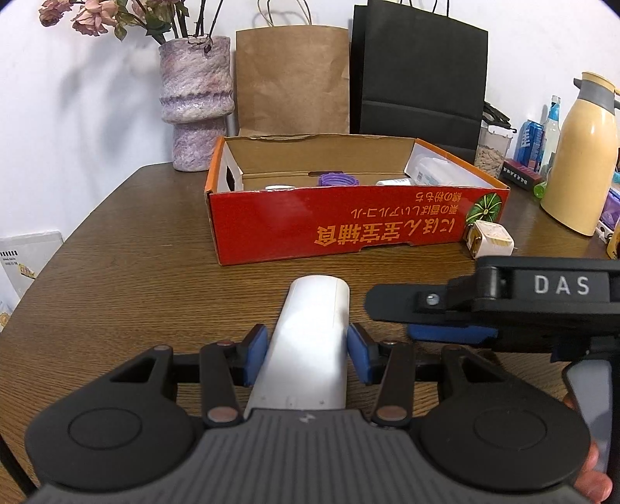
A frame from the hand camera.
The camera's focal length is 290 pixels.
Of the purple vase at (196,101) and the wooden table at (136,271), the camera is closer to the wooden table.
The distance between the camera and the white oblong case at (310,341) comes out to 13.5 cm.
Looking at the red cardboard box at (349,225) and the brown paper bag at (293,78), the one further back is the brown paper bag.
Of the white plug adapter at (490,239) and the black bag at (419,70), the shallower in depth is the white plug adapter.
